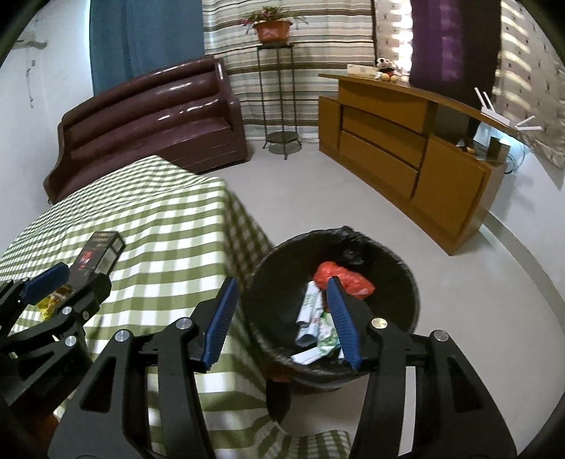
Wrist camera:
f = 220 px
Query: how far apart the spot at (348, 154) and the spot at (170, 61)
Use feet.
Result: approx 6.1 ft
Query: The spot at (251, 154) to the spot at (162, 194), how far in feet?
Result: Roughly 5.4 ft in a straight line.
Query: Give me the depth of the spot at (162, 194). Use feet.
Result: Roughly 0.9 ft.
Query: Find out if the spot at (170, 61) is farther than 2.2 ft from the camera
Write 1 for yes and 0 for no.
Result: 1
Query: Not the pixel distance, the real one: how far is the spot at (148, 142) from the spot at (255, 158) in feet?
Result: Roughly 3.0 ft.
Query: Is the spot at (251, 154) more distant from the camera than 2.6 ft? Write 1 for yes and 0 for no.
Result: 1
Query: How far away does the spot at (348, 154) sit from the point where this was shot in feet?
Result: Its depth is about 4.6 ft.
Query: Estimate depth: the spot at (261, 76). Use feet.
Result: Estimated at 5.2 ft.
